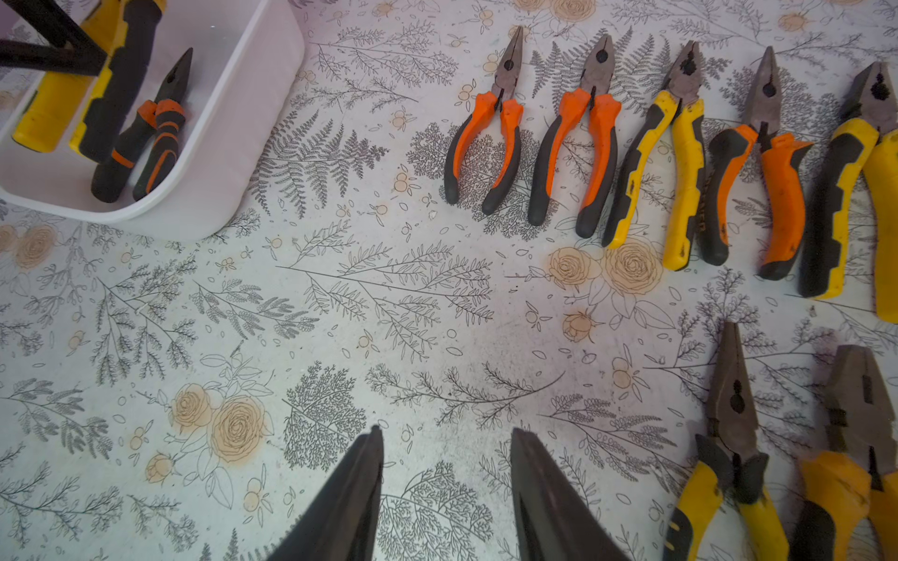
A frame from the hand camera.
Sideways distance, fingertips to the white storage box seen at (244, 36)? Answer: From here, 14.6 cm left.
In gripper terms, how much left/right and up/down until the tool tip points at the yellow-and-black pliers seen at (678, 108)? Answer: Just 17.4 cm right and 8.7 cm up.
Q: Based on the wrist camera image, which vertical direction must the end effector shift to point directly at the white storage box? Answer: Move up in the image.
How far forward, along the gripper's axis, is the white storage box from the tips of the jaws? Answer: The white storage box: 21.4 cm.
